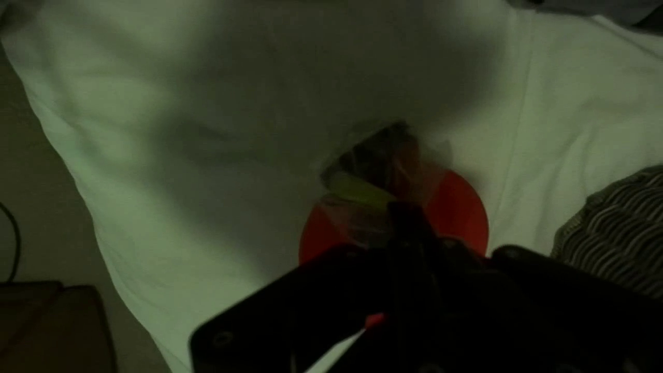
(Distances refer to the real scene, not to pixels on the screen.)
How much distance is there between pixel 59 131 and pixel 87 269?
1.018 m

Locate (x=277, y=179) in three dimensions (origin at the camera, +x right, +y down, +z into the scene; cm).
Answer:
(-3.9, -0.6, 26.2)

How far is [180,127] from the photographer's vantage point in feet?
0.805

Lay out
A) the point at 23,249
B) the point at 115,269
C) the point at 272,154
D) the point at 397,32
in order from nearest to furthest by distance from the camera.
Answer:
the point at 397,32 → the point at 272,154 → the point at 115,269 → the point at 23,249

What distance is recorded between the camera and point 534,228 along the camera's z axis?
0.939 feet

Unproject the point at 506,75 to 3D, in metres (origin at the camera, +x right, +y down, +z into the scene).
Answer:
(0.113, -0.074, 0.249)

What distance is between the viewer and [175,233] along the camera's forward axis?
27.5 cm

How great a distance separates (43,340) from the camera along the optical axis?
35.52 inches

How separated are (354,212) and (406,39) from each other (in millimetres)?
117

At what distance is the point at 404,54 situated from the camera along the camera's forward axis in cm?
23.8

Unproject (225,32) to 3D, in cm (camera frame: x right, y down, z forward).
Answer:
(-6.5, -9.3, 22.5)

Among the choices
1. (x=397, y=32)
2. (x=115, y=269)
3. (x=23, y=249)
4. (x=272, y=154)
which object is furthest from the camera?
(x=23, y=249)

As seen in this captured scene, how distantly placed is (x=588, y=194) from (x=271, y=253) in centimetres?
24.1

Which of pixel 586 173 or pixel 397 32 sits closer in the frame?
pixel 397 32

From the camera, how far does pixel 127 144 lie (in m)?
0.250

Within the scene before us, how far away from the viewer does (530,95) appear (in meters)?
0.255

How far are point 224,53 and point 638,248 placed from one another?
0.904ft

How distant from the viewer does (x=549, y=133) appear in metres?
0.266

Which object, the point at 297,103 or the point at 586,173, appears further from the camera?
the point at 586,173

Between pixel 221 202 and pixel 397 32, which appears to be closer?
pixel 397 32

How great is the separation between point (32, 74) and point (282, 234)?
188 mm

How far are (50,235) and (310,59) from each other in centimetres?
110.9

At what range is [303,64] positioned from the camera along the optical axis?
0.235 metres
